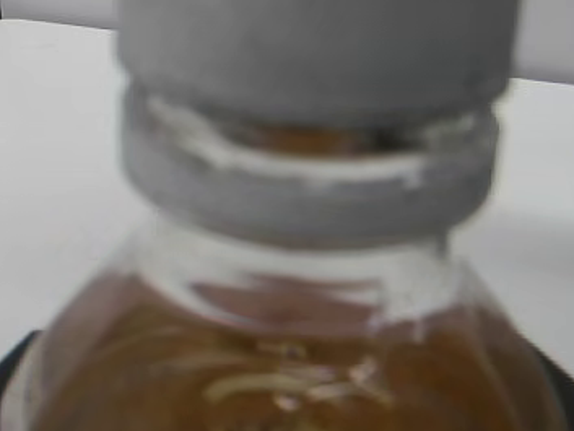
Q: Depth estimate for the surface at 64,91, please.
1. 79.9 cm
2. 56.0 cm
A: 2. 56.0 cm
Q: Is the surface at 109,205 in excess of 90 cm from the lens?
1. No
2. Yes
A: 1. No
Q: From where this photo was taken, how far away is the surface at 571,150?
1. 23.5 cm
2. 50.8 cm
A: 2. 50.8 cm
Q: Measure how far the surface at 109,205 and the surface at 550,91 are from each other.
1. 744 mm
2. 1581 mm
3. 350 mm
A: 3. 350 mm
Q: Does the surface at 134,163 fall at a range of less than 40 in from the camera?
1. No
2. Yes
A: 2. Yes
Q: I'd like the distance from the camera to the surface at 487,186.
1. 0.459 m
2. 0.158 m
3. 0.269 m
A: 1. 0.459 m
